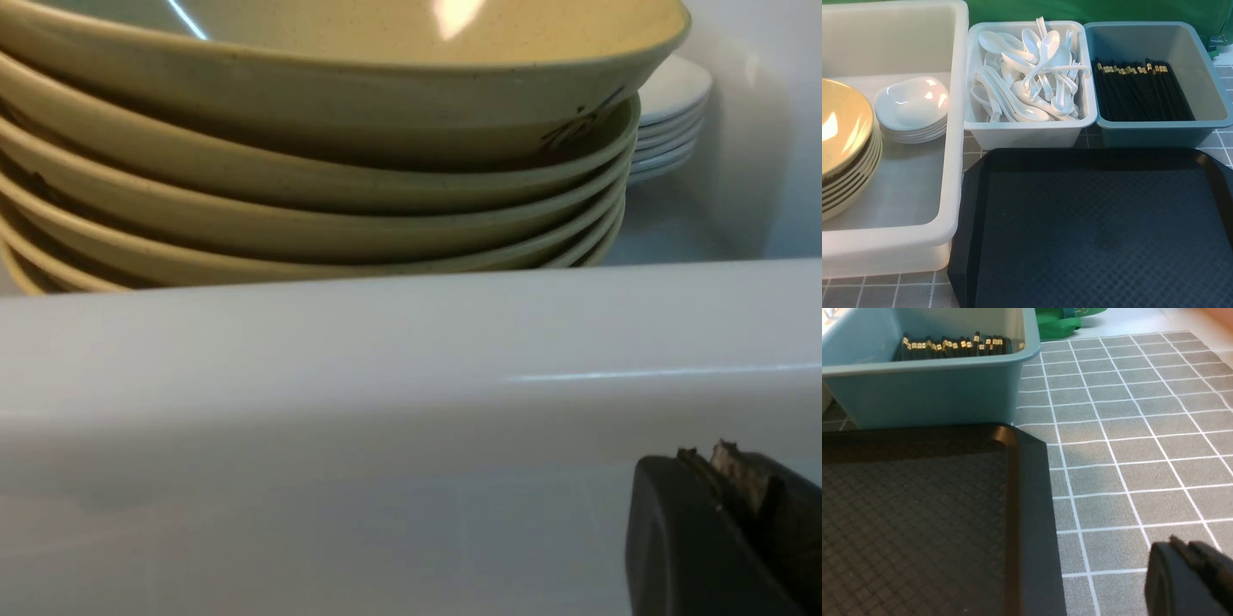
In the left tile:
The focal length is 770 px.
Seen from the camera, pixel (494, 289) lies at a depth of 126 mm.
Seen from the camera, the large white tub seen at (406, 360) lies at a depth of 117 mm.
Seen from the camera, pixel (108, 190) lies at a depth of 179 mm.
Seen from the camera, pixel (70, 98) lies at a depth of 166 mm.
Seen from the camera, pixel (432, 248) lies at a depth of 196 mm.
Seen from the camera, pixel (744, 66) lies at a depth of 386 mm.
